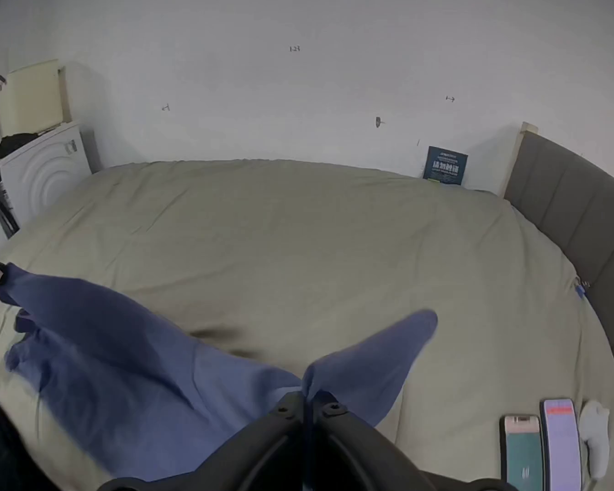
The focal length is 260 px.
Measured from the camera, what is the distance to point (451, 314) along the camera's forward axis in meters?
0.38

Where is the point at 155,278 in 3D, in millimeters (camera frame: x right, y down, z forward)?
(-287, 54, 436)

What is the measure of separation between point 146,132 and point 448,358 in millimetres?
1556

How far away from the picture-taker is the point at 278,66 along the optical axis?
35.58 inches

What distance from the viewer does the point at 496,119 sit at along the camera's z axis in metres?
0.81

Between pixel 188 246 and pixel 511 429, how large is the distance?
0.65 metres

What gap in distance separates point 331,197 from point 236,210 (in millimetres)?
263

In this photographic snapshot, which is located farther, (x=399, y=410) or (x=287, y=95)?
(x=287, y=95)

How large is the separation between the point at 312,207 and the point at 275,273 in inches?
10.69

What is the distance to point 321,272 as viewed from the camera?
45.4 cm

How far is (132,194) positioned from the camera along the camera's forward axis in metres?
0.79

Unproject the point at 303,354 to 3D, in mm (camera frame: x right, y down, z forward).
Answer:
(-5, 144, 324)

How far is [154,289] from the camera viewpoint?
0.41m

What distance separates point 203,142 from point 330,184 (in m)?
0.72

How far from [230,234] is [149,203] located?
0.37 m

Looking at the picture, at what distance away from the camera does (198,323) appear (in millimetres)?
359

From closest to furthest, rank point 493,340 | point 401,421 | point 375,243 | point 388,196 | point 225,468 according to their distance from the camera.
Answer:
1. point 225,468
2. point 401,421
3. point 493,340
4. point 375,243
5. point 388,196

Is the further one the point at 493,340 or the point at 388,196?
the point at 388,196

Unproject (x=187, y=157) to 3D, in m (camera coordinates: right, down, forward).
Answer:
(-0.598, -0.460, 1.191)

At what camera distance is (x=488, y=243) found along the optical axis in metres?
0.54

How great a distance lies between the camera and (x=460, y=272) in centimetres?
45.7

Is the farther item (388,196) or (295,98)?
(295,98)

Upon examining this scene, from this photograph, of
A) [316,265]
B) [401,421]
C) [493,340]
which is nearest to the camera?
[401,421]
